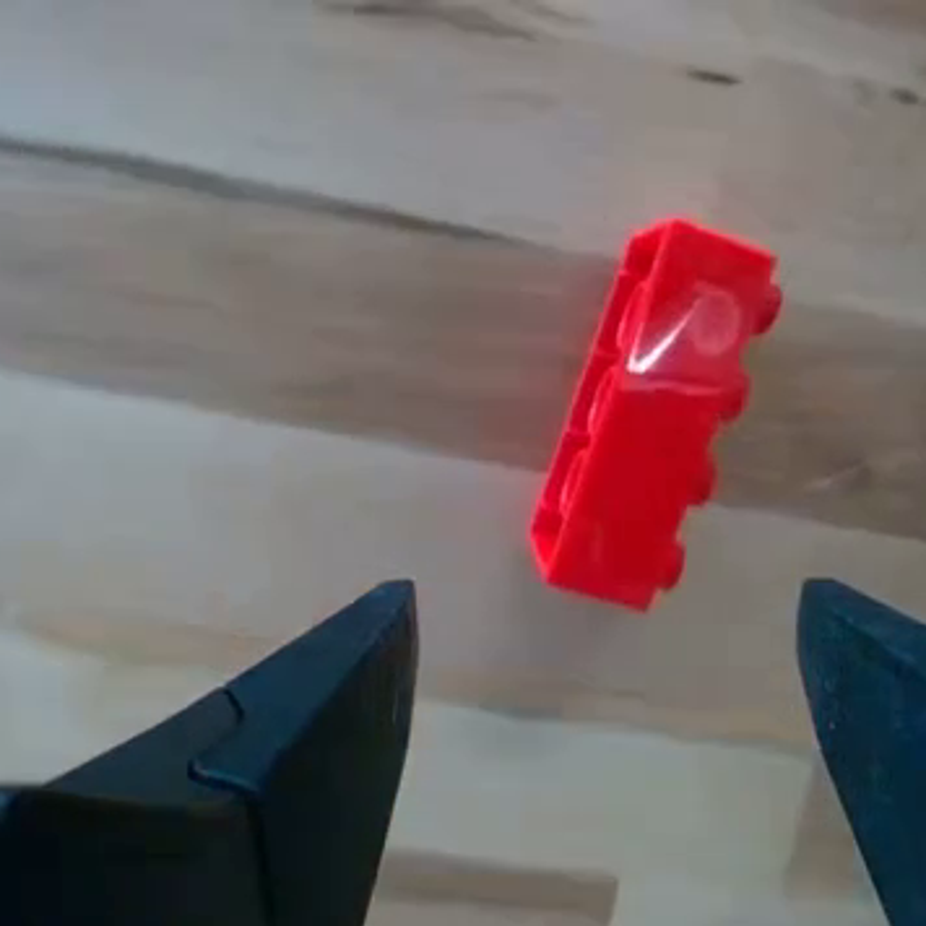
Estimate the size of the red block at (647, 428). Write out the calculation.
Real span ≈ 6.7 cm
Opposite edges: (588, 591), (718, 234)
Apparent span = √((718 − 588)² + (591 − 234)²) = 380 px
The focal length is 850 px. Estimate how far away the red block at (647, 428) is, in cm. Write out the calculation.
Distance = focal length × real span ÷ apparent span = 850 × 6.7 ÷ 380 = 15.0 cm
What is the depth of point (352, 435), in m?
0.172
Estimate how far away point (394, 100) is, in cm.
16.1
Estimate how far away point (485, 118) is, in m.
0.164
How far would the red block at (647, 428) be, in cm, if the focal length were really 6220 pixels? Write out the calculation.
Distance = focal length × real span ÷ apparent span = 6220 × 6.7 ÷ 380 = 109.7 cm
